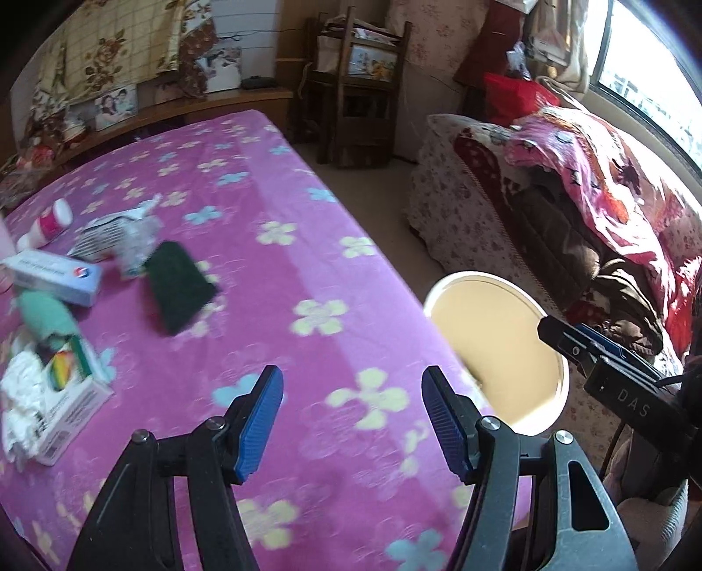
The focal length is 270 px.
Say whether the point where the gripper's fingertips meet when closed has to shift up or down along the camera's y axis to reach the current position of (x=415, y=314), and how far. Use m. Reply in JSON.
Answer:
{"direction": "up", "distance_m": 0.024}

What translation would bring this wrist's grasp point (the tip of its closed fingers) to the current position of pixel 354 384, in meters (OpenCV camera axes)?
(0.003, 0.021, 0.044)

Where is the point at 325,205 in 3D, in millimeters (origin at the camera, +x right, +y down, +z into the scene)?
(-28, -111, 297)

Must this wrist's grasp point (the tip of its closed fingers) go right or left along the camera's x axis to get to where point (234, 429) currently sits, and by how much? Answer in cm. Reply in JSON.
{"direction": "left", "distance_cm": 3.6}

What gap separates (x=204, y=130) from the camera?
45.0cm

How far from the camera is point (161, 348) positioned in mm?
162

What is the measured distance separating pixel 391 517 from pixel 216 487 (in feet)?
0.411

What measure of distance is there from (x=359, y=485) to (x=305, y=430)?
48 mm

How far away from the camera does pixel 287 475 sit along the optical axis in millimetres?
131

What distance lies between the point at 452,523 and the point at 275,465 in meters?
0.120

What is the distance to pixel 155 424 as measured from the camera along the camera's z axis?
0.129 metres

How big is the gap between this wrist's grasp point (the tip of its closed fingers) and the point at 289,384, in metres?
0.057

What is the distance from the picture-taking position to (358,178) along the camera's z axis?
1.260 m

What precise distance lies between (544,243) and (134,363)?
2.247 feet

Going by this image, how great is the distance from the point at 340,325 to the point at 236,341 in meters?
0.078

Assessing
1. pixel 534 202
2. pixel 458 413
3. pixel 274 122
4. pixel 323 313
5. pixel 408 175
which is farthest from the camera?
pixel 408 175

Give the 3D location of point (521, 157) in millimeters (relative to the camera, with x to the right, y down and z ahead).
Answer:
(385, -325, 453)

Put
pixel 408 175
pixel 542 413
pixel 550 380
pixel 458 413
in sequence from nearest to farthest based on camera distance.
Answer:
pixel 458 413, pixel 542 413, pixel 550 380, pixel 408 175

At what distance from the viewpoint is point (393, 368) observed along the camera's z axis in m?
0.186

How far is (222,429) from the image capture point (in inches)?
2.76

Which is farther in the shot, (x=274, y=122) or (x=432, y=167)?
(x=274, y=122)

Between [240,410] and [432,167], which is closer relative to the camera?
[240,410]

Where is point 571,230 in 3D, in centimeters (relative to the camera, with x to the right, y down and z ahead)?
(49.7, -16.1, 43.8)

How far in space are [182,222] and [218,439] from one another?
26.5 cm

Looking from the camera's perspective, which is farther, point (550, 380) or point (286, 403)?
point (550, 380)

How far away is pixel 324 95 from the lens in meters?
1.051

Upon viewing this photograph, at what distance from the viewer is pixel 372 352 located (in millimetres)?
192
